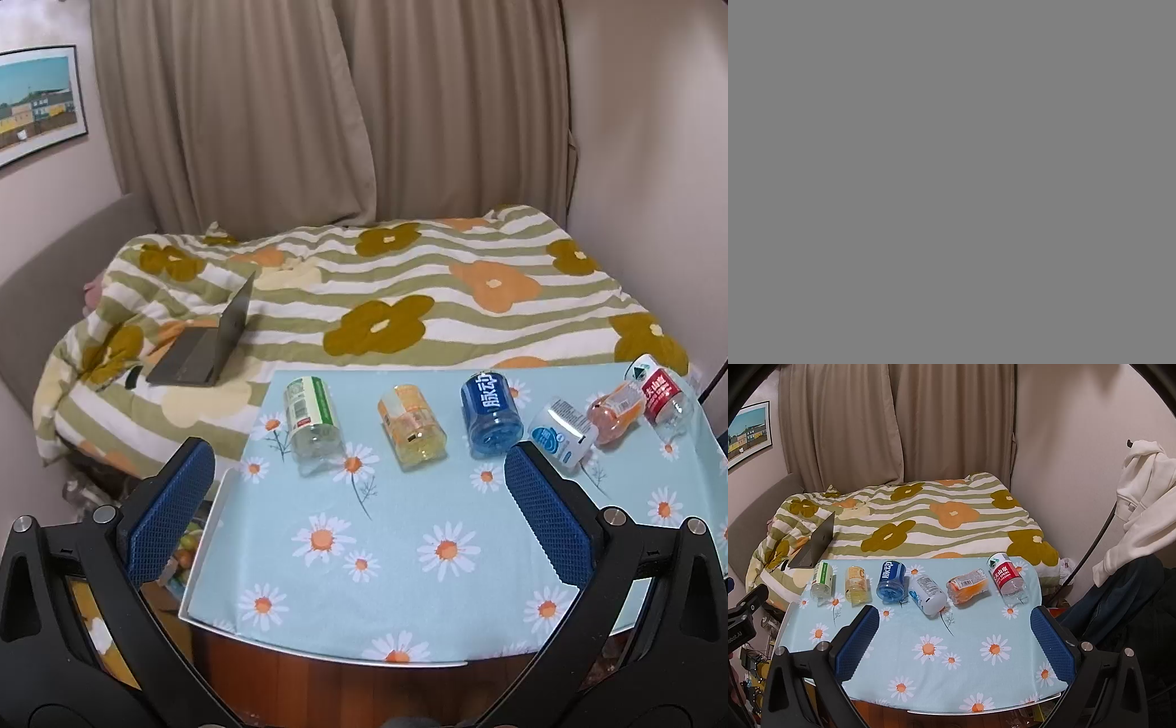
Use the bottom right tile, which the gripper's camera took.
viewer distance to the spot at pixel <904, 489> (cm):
132.4
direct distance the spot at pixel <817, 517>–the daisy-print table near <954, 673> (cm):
124.9
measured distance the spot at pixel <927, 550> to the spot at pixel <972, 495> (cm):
63.4
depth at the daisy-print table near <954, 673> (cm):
27.6
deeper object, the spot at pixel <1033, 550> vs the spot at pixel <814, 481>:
spot at pixel <814, 481>
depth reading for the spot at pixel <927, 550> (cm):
77.3
